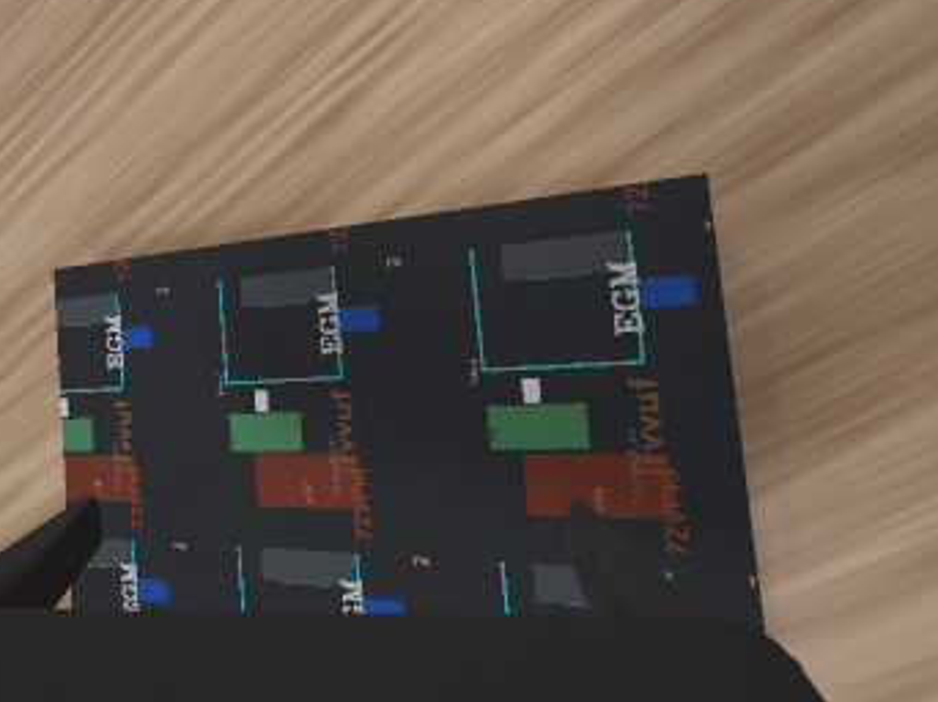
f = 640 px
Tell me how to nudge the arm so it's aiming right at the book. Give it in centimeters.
1.6 cm to the right and 0.8 cm up.

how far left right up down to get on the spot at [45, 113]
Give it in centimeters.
Roughly 11.7 cm to the left and 8.3 cm up.

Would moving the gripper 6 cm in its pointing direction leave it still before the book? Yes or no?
No

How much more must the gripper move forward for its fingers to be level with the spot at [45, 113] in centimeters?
12.3 cm forward.

